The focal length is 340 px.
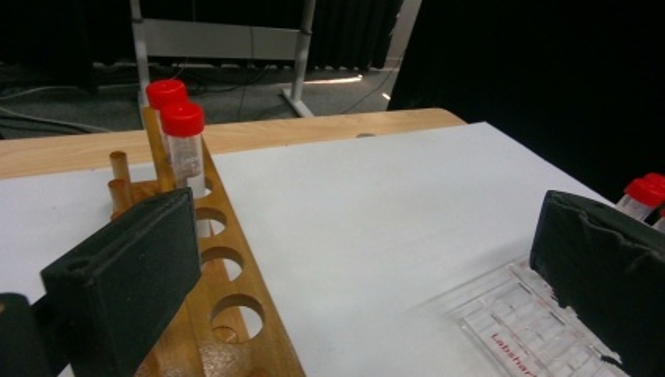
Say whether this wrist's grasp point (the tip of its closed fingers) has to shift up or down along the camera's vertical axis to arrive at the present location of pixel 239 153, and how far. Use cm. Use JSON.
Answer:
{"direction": "up", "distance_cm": 4.8}

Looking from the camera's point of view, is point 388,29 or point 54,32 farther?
point 388,29

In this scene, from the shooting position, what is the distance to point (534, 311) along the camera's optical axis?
28.3 cm

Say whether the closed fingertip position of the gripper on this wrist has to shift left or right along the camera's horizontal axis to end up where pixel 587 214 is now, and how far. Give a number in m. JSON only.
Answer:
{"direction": "right", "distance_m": 0.045}

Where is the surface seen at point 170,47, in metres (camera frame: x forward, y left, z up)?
(1.492, 0.716, 0.622)

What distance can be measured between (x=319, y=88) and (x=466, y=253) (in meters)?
1.993

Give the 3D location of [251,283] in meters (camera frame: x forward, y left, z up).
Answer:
(0.158, 0.038, -0.044)

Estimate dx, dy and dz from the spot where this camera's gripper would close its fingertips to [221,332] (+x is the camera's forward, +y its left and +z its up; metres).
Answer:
(0.094, 0.077, -0.080)

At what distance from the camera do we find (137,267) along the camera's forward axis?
63mm

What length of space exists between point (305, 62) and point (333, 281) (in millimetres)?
1660

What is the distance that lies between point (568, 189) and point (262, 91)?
175.3 centimetres

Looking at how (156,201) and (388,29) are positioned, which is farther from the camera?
(388,29)

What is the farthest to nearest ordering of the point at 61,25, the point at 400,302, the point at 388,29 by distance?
1. the point at 388,29
2. the point at 61,25
3. the point at 400,302

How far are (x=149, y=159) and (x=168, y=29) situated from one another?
1.340 metres

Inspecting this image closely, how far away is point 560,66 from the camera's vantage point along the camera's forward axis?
916 mm

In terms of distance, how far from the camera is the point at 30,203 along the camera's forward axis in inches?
10.68

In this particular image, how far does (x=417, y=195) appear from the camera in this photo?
1.293 ft

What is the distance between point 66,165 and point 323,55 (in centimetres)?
221.9

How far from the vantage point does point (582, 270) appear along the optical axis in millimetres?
72

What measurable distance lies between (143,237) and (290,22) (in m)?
2.245

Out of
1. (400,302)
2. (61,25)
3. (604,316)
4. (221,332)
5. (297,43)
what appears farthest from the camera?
(297,43)

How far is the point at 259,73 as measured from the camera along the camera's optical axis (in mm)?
2168

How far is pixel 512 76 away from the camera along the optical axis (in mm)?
1103

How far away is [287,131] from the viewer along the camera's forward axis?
48.7 cm

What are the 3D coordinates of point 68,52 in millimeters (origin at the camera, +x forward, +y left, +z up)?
(1288, 1008, 521)

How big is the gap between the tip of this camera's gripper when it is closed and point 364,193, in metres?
0.263

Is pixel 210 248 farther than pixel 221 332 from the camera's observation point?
No
